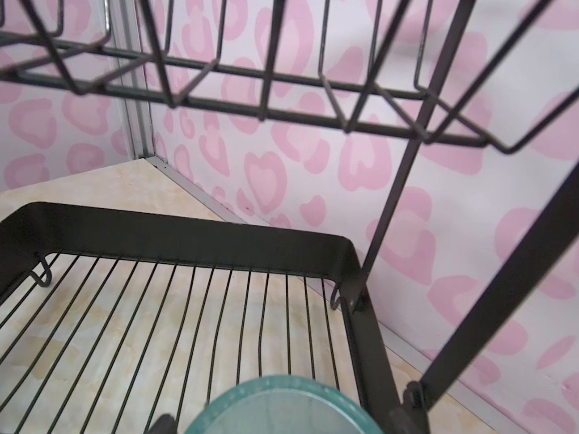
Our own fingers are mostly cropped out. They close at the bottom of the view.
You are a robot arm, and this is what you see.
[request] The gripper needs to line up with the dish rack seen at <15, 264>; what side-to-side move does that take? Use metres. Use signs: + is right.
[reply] -0.21
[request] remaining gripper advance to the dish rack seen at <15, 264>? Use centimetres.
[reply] 16
